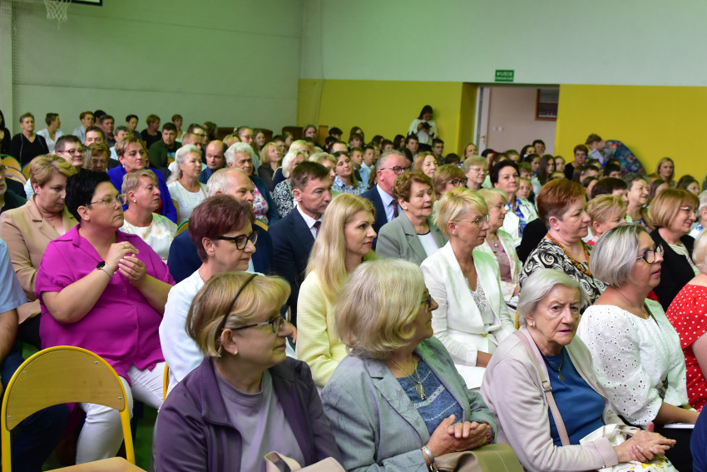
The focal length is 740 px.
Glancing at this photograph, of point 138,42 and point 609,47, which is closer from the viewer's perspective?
point 609,47

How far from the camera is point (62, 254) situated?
310 cm

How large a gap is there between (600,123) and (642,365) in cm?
1054

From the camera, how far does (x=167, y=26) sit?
1518cm

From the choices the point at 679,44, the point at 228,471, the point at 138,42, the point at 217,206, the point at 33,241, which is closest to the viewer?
the point at 228,471

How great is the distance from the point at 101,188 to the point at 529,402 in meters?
2.01

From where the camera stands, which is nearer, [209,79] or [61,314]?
[61,314]

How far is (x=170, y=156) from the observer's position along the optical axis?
1137 cm

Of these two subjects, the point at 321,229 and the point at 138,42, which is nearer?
the point at 321,229

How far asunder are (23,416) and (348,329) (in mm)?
1143

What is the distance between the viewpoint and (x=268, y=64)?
16722mm

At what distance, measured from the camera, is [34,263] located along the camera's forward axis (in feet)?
12.1

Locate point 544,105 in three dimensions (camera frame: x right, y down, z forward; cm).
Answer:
(391, -267, 1526)

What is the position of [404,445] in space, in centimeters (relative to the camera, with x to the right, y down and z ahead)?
(15, 61, 215)

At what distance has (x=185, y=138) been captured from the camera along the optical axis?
869cm

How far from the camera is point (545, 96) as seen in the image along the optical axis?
15218 millimetres

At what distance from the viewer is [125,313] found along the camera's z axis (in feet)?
10.2

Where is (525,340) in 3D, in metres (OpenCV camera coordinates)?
(0.58, 0.35, 2.48)

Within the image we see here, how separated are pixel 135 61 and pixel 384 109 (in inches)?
205

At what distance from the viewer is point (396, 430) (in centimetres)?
215

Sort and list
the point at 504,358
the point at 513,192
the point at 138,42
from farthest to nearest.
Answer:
the point at 138,42
the point at 513,192
the point at 504,358

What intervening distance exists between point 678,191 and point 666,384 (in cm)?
207

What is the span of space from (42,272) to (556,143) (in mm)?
11562
